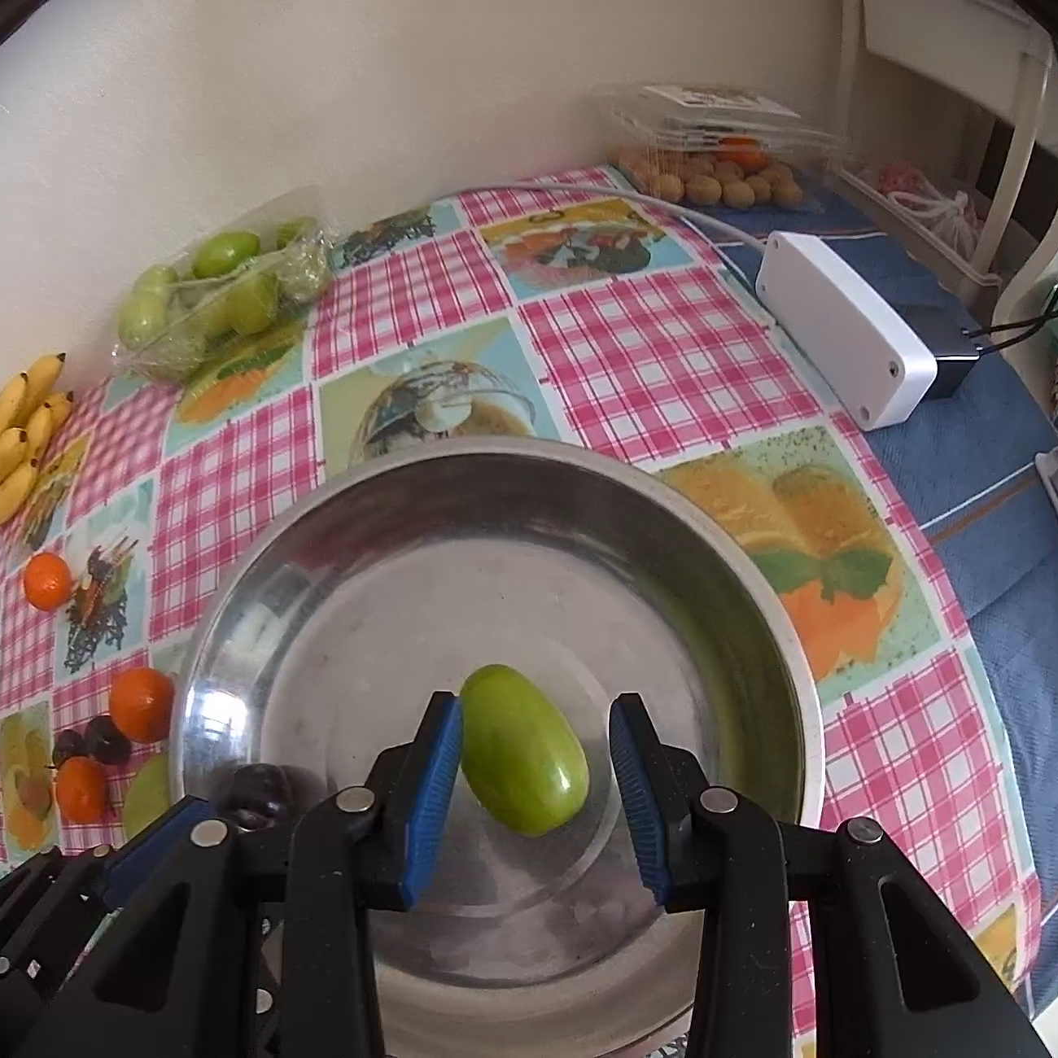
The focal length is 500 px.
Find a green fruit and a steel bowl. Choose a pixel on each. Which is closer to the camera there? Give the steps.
Green fruit: pixel (522, 758), depth ≈ 14.1 cm
Steel bowl: pixel (441, 560), depth ≈ 20.0 cm
Comparison: 14.1 < 20.0
Closer: green fruit
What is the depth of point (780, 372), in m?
0.216
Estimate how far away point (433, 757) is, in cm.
9.5
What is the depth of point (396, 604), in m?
0.197
